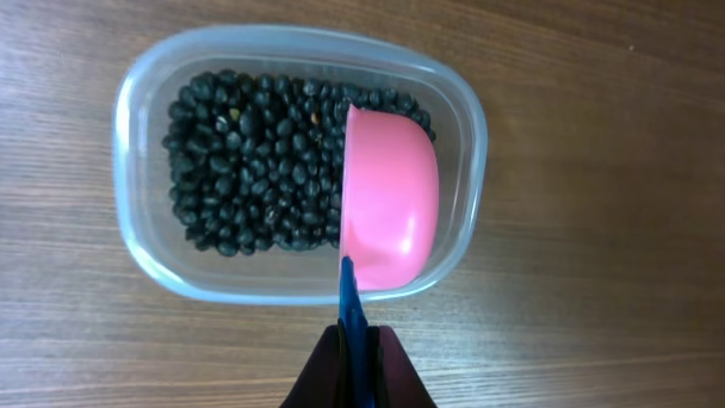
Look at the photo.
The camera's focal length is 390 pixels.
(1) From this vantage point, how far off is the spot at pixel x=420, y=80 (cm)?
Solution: 17.6 cm.
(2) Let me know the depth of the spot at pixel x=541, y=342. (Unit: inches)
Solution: The camera is 12.7 in from the spot at pixel x=541, y=342.
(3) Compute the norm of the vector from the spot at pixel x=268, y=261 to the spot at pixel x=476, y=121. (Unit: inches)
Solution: That's roughly 6.0 in.
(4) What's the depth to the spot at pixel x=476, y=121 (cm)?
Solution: 17.7 cm from the camera.
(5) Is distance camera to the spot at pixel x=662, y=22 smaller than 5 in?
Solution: No.
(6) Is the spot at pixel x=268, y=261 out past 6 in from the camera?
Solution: Yes.
